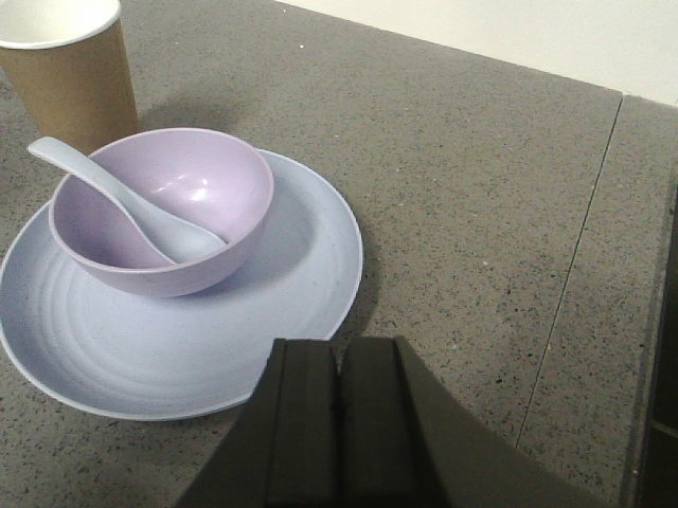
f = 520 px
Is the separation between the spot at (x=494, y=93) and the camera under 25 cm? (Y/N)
N.
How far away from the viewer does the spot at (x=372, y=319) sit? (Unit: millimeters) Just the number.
344
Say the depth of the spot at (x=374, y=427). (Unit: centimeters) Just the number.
8.8
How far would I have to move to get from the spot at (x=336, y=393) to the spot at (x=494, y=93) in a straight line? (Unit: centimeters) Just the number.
50.9
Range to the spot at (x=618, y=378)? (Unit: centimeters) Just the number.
32.5
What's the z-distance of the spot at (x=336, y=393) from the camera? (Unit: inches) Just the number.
3.8
